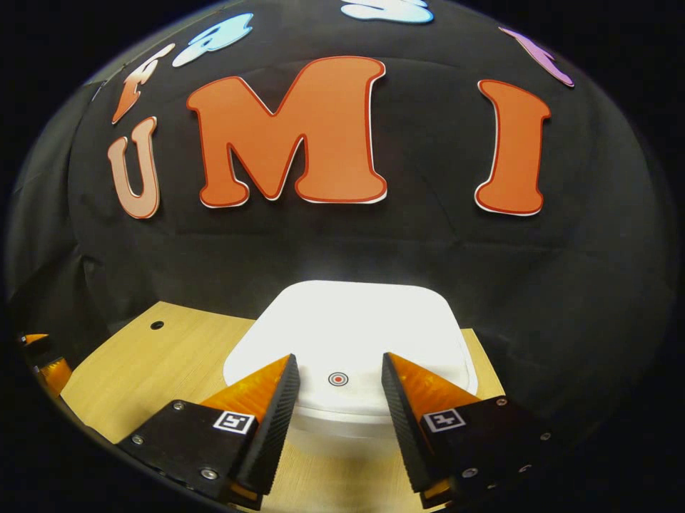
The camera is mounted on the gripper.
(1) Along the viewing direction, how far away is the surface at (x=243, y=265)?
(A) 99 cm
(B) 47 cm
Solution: (B) 47 cm
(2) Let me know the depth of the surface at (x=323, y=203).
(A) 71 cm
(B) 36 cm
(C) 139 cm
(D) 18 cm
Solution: (B) 36 cm
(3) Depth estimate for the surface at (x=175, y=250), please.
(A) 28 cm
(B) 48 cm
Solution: (B) 48 cm
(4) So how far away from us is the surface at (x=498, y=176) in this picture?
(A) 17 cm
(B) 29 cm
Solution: (B) 29 cm
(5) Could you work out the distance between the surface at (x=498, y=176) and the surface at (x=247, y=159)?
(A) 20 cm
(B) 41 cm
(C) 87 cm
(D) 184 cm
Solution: (B) 41 cm
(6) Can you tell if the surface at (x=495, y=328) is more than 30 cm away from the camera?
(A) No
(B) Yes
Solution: (B) Yes
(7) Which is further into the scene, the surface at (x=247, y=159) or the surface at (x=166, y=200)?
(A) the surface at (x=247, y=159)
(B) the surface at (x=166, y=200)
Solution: (B) the surface at (x=166, y=200)
